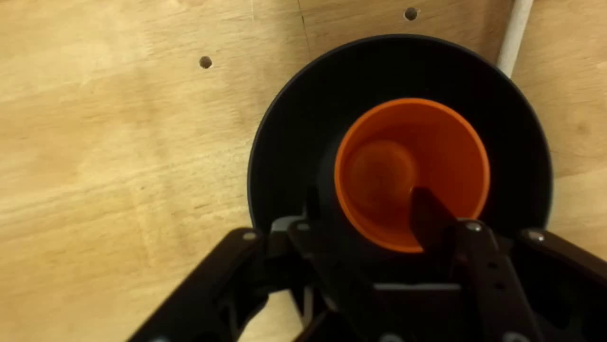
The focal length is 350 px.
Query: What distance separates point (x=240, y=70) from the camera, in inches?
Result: Approximately 10.5 inches
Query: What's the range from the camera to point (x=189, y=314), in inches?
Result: Approximately 3.3 inches
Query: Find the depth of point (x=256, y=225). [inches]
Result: Approximately 8.1 inches
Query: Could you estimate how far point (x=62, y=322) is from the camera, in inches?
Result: Approximately 10.8 inches
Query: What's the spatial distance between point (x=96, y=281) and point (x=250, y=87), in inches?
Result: Approximately 7.7 inches
